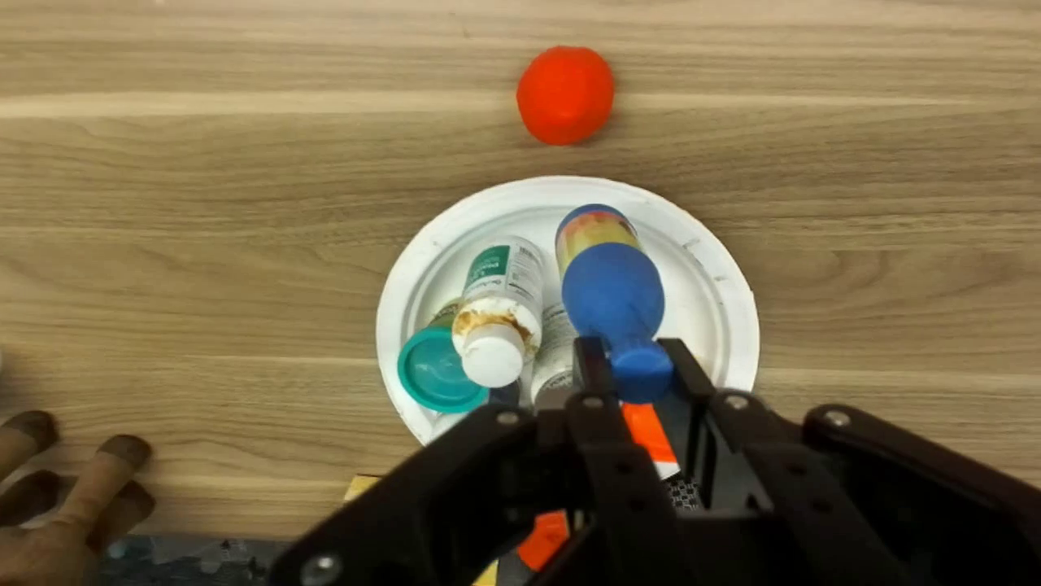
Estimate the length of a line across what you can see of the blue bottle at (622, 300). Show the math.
Actual span ≈ 3.1 cm
Endpoints: (572, 324), (661, 283)
Apparent span = √((661 - 572)² + (324 - 283)²) = 98 px
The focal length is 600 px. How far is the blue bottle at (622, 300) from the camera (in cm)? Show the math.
Depth = focal length × actual span / apparent span = 600 × 3.1 / 98 = 19.0 cm
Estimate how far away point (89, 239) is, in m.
0.358
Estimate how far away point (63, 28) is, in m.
0.305
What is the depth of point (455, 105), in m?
0.306
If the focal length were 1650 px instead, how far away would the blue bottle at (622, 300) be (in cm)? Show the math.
Depth = focal length × actual span / apparent span = 1650 × 3.1 / 98 = 52.2 cm
